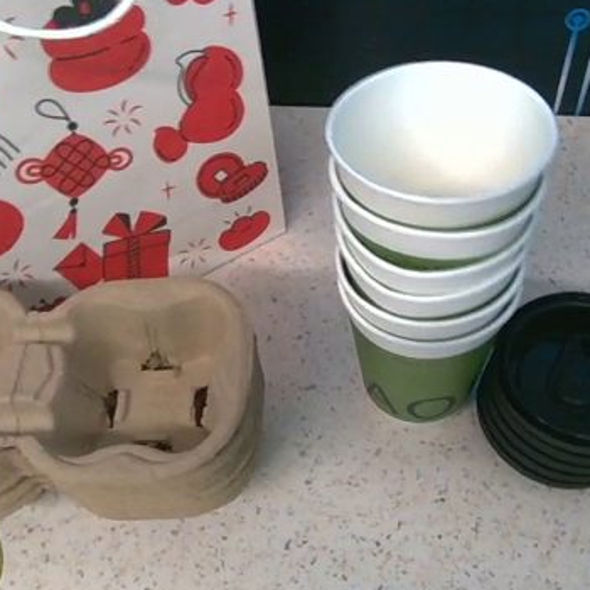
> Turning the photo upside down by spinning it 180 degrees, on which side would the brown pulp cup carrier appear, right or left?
Right
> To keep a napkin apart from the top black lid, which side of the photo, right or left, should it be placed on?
Left
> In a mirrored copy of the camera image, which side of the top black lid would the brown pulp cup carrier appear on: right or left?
Right
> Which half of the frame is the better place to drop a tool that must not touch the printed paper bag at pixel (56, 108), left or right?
Right
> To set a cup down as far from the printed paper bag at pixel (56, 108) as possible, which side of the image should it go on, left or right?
Right
